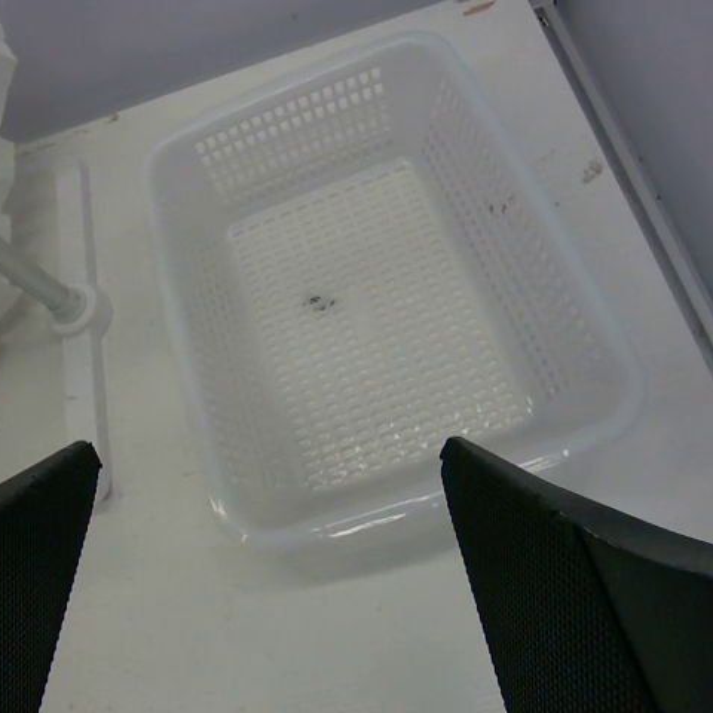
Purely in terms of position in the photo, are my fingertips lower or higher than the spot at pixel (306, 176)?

The fingertips are lower in the photo.

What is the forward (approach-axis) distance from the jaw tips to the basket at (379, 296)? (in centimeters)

The basket: 27.6 cm.

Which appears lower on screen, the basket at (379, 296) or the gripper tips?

The gripper tips are lower in the frame.

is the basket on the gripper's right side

Yep.

